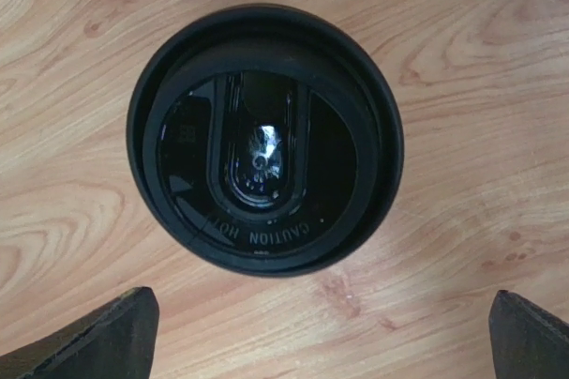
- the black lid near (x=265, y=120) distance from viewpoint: 17.7 centimeters
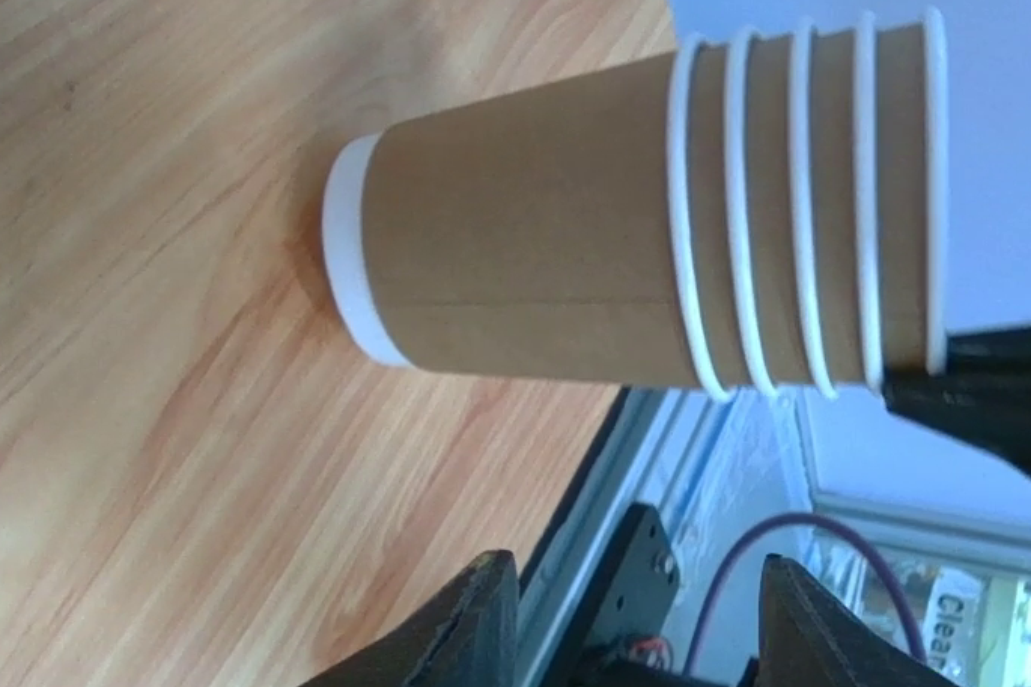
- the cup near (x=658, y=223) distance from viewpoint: 20.0 centimeters
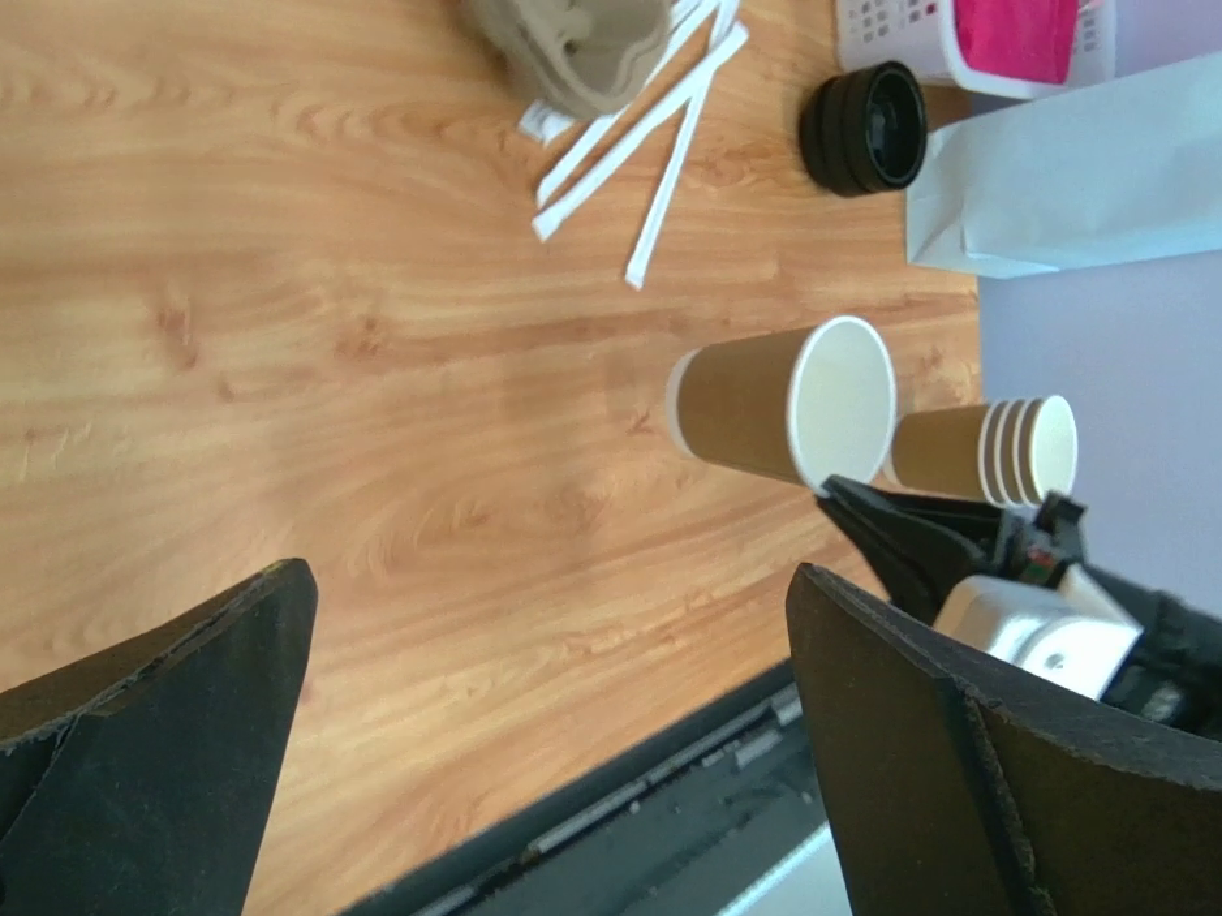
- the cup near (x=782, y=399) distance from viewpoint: 38.3 centimeters
